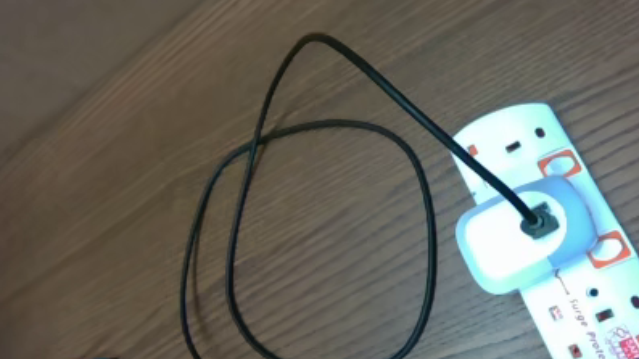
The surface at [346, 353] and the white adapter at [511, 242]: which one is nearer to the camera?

The white adapter at [511, 242]

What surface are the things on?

They are on a brown wood-grain surface.

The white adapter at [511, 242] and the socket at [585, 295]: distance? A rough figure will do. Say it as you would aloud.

Five centimetres

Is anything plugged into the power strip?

Yes, an adapter is.

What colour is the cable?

The cable is black.

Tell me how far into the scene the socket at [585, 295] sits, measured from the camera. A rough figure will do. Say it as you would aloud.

Twenty-seven centimetres

